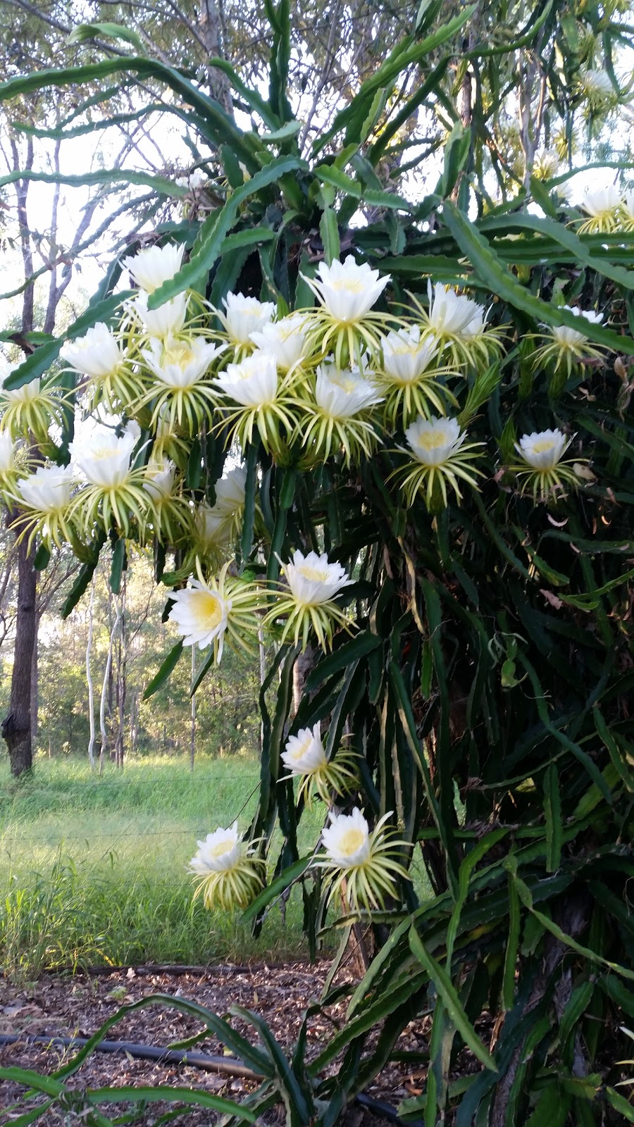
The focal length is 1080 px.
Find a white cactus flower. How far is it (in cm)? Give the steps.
Location: (227, 870)
Opposite edges: (219, 826), (234, 908)
Apparent size = √((234 − 219)² + (908 − 826)²) = 83 px
Real size ≈ 22.0 cm
Depth = focal length × real size / apparent size = 1080 × 22.0 / 83 = 286.3 cm
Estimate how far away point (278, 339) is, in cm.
235.8
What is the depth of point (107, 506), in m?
2.399
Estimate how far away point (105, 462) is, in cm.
239.0
